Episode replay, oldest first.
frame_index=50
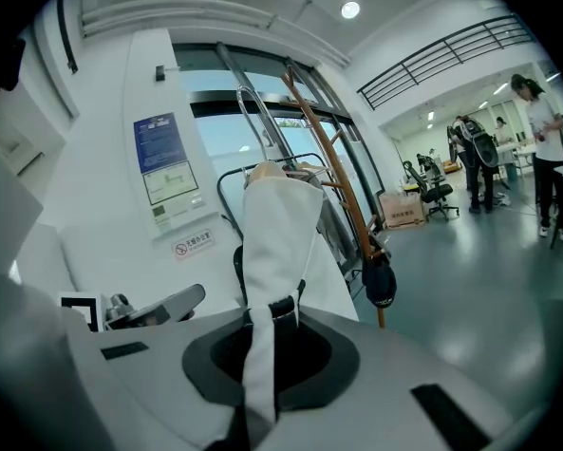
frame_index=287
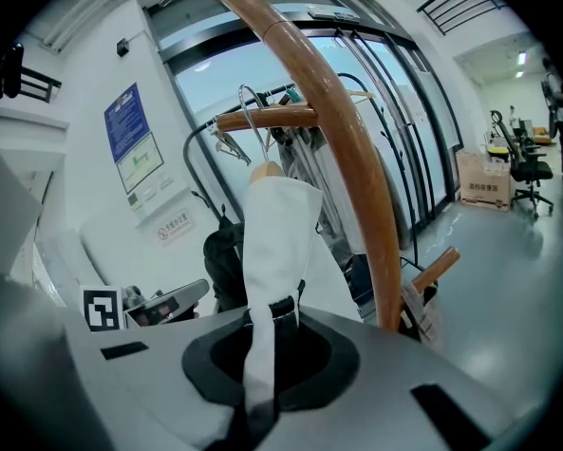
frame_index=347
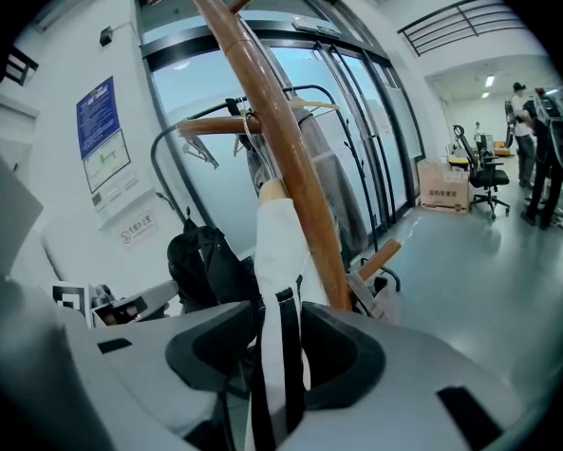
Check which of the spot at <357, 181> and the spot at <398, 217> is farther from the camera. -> spot at <398, 217>
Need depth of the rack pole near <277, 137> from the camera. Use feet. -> 0.4
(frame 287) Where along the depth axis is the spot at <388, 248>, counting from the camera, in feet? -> 0.4
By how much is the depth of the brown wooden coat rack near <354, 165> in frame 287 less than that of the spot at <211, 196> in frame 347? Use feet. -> 2.6
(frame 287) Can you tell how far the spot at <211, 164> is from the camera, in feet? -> 2.7
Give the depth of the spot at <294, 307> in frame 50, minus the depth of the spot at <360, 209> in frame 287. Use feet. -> -0.1
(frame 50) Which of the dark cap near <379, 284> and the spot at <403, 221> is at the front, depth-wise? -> dark cap near <379, 284>
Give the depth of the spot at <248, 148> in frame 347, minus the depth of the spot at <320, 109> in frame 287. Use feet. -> 1.9
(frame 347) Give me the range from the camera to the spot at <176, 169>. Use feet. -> 2.3
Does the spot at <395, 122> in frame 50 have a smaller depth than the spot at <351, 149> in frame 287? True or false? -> False
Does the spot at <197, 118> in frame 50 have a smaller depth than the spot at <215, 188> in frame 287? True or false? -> False
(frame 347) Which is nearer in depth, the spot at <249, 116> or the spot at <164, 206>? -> spot at <249, 116>
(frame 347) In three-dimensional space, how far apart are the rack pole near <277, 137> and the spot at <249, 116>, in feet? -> 0.1
